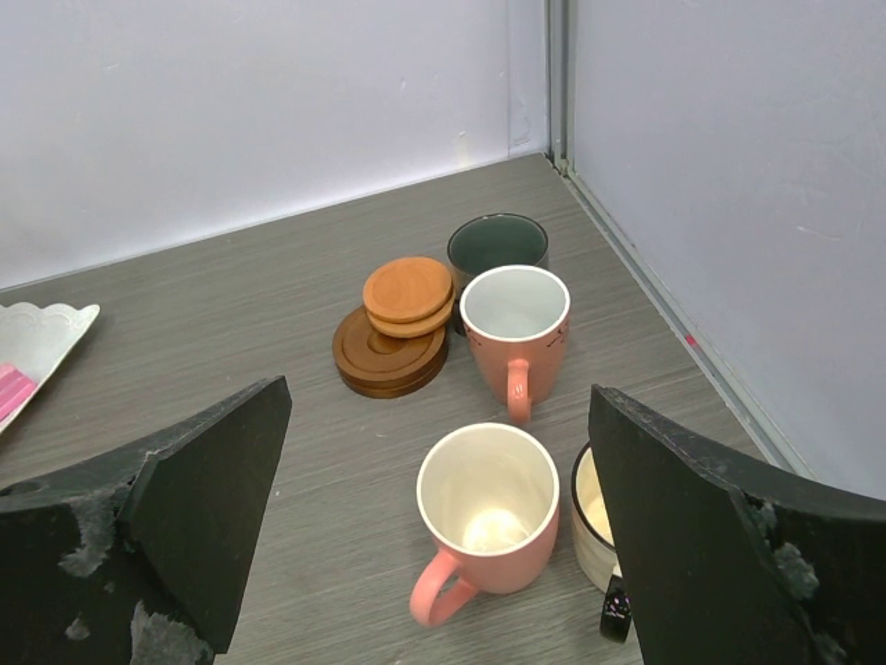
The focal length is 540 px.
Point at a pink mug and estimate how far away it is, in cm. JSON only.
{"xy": [487, 491], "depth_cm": 36.7}
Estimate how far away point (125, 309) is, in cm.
63.9
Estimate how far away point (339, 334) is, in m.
0.52
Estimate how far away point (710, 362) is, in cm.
49.5
